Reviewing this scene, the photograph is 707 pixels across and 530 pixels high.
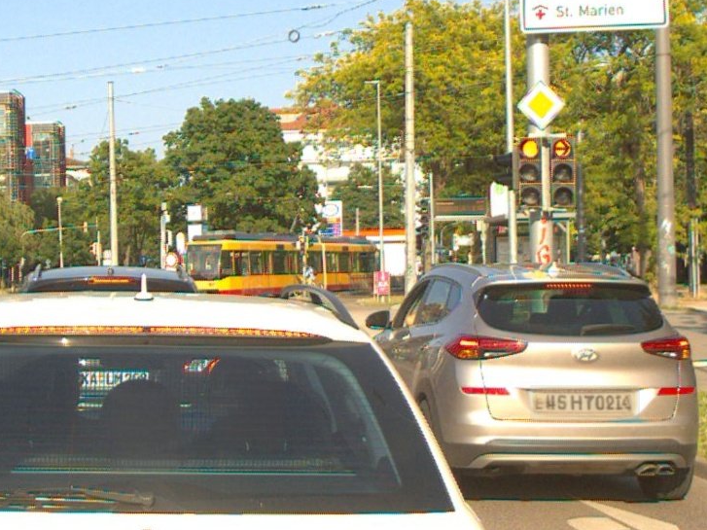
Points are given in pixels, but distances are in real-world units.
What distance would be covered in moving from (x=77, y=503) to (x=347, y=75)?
67.7m

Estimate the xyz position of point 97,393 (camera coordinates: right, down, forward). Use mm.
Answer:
(-567, 272, 3444)

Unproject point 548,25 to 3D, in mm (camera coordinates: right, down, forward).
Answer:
(2338, -2761, 19547)

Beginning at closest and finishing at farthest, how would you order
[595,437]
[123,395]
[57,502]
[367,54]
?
[57,502]
[123,395]
[595,437]
[367,54]

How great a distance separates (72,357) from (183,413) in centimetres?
34

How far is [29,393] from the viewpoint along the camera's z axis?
3.53 meters

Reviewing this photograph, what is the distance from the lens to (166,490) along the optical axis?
324 centimetres

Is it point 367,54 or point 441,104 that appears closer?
point 441,104

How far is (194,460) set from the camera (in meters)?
3.40

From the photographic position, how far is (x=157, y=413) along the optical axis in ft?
11.1

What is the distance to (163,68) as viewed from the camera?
190 ft

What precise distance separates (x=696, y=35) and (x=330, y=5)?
2300 centimetres

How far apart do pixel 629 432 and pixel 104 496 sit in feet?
25.8

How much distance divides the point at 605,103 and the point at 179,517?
5101 cm

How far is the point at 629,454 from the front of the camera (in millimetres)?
10724

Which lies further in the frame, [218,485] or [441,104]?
[441,104]

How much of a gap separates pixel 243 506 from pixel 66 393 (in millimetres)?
520

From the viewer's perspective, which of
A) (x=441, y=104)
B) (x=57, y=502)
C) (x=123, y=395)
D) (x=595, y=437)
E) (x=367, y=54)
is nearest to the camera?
(x=57, y=502)

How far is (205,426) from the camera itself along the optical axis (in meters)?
3.38

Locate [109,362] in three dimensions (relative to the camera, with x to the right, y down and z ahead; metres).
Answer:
(-0.55, 0.21, 3.49)

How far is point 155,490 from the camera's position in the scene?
3288 millimetres

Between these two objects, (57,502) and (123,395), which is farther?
(123,395)

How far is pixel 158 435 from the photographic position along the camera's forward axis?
353 cm
